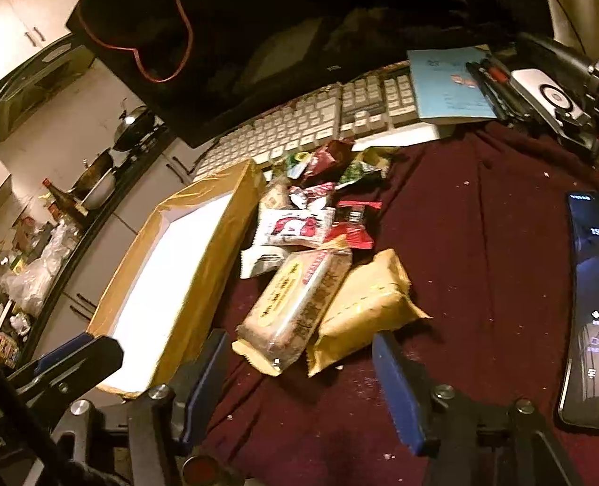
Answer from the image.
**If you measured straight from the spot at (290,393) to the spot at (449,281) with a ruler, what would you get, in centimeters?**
Around 11.9 centimetres.

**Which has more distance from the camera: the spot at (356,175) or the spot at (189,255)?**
The spot at (189,255).

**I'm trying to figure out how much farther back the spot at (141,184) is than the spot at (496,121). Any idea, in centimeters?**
Around 87.9 centimetres.

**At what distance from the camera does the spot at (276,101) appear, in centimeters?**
Around 43.5 centimetres.

